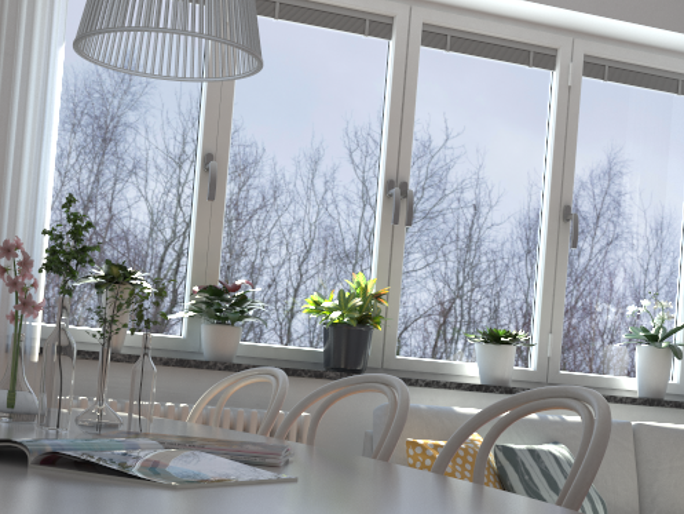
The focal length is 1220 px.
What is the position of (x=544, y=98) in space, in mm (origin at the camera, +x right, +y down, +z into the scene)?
(842, -657, 5247)

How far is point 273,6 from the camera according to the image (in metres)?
4.76

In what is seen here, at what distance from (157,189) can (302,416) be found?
1025 mm

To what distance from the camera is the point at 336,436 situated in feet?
14.8

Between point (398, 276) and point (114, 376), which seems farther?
point (398, 276)

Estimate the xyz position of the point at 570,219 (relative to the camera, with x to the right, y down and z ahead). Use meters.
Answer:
(0.95, -0.15, 5.19)

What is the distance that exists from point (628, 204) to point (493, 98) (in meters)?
0.78

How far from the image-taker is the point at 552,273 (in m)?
5.17

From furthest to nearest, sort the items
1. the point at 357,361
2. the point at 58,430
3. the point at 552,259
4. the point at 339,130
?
the point at 552,259, the point at 339,130, the point at 357,361, the point at 58,430

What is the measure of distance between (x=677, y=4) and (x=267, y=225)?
77.3 inches

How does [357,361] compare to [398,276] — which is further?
[398,276]

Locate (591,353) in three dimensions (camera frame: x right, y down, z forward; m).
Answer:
(1.06, 0.41, 5.27)

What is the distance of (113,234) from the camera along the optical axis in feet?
14.7

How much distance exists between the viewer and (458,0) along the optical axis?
4.98 meters

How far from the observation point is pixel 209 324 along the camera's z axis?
14.3 ft

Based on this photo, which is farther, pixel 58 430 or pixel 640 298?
pixel 640 298

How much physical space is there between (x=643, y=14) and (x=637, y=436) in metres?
1.73

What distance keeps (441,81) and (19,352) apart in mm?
3111

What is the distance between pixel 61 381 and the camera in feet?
6.82

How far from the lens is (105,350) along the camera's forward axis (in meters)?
2.08

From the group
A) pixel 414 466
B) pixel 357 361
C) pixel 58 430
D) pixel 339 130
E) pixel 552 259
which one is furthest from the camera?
pixel 552 259

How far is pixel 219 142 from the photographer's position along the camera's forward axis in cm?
462

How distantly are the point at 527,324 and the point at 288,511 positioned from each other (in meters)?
4.12
